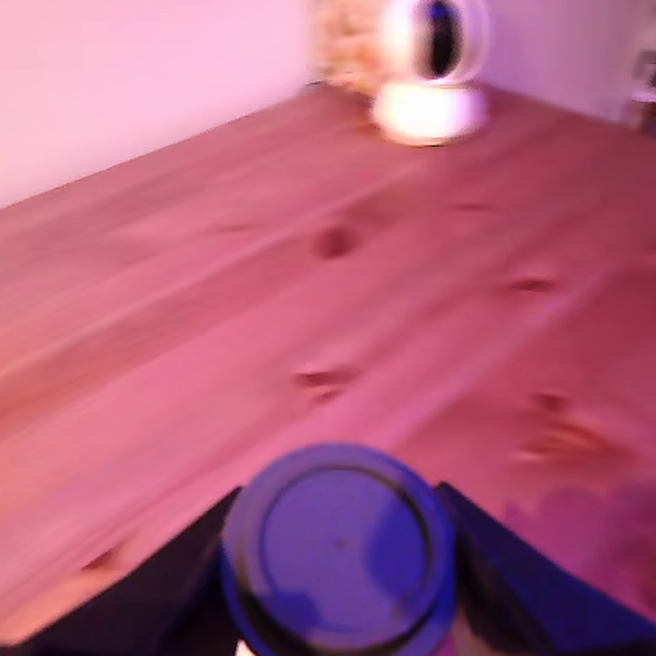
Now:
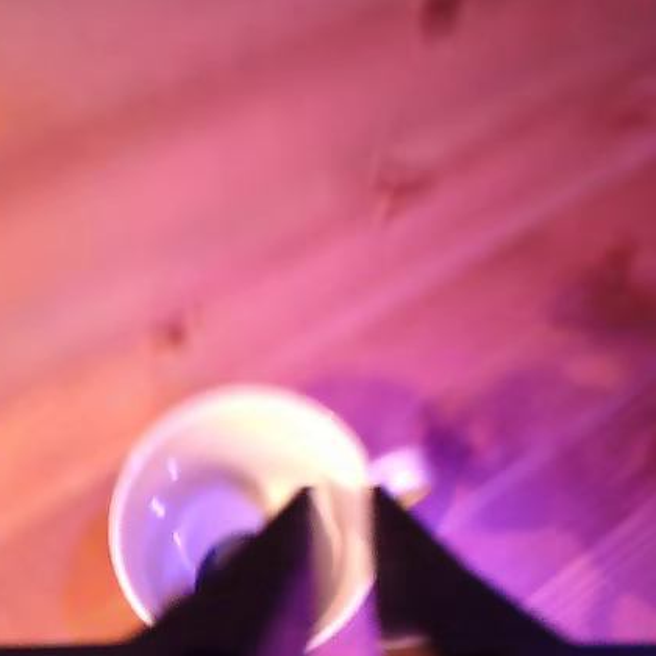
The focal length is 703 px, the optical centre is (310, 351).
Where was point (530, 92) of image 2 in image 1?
[434, 283]
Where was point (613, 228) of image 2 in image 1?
[540, 380]
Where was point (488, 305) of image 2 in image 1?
[431, 472]
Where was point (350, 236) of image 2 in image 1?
[282, 432]
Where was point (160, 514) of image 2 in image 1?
out of view
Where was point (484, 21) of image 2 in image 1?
[382, 237]
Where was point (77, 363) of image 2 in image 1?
[1, 610]
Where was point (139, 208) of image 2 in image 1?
[71, 445]
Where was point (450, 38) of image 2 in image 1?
[354, 255]
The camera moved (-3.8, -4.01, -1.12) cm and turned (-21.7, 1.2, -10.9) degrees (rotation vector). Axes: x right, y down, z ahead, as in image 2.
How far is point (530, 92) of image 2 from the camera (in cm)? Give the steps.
Same point in image 1: (434, 283)
Lens distortion: small
Corrected for the turn = (434, 283) rotated by (21.7, -1.2, 10.9) degrees = (471, 20)
Shift in y = 20 − 92 = -72 px
Pixels from centre = 20 − 351 = -331 px
Depth = (focal length × move down − pixels from centre × move ahead) ÷ shift = (703 × (-4.01) − (-331) × (-1.12)) ÷ (-72) = (-2819.03 − 370.72) ÷ (-72) = -3189.75 ÷ (-72) = 44.3 cm
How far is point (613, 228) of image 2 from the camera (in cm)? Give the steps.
Same point in image 1: (540, 380)
Lens distortion: small
Corrected for the turn = (540, 380) rotated by (21.7, -1.2, 10.9) degrees = (550, 152)
Shift in y = 152 − 228 = -76 px
Pixels from centre = 152 − 351 = -199 px
Depth = (focal length × move down − pixels from centre × move ahead) ÷ shift = (703 × (-4.01) − (-199) × (-1.12)) ÷ (-76) = (-2819.03 − 222.88) ÷ (-76) = -3041.91 ÷ (-76) = 40.0 cm
